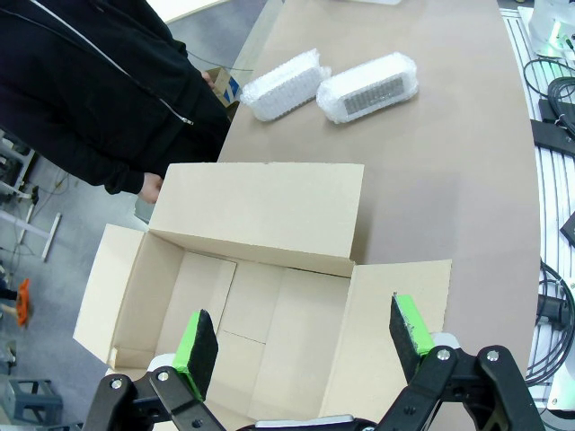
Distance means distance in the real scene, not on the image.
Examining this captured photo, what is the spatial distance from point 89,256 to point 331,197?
2.501 m

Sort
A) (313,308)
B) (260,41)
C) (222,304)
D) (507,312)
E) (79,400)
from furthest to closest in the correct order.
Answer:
1. (260,41)
2. (79,400)
3. (222,304)
4. (313,308)
5. (507,312)

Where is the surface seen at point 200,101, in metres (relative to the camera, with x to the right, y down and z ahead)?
(-0.233, -0.319, 0.824)

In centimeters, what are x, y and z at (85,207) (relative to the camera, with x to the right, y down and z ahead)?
(-180.4, -10.1, 253.4)

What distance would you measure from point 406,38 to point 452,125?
10.01 inches

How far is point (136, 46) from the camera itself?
0.617 metres

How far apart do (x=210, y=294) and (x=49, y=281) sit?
2827 millimetres

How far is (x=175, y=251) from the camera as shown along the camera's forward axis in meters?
0.576

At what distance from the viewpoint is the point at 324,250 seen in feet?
1.238

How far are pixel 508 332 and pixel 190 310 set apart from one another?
507mm

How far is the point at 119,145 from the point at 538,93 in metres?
1.032

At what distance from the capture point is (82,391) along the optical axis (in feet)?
5.858

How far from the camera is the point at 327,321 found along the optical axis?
44.7cm

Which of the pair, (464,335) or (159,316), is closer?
(464,335)

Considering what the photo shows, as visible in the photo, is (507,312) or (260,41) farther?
(260,41)

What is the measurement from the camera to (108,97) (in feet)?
2.051

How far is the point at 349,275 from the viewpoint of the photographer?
1.437 ft

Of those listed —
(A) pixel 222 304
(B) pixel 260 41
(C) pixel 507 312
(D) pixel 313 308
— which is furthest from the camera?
(B) pixel 260 41

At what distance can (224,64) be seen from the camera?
7.864 ft

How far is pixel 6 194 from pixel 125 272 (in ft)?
17.092

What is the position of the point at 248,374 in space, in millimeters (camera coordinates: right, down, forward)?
(-59, 240, 460)

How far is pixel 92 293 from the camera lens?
1.679 feet

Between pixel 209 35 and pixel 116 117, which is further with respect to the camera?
pixel 209 35
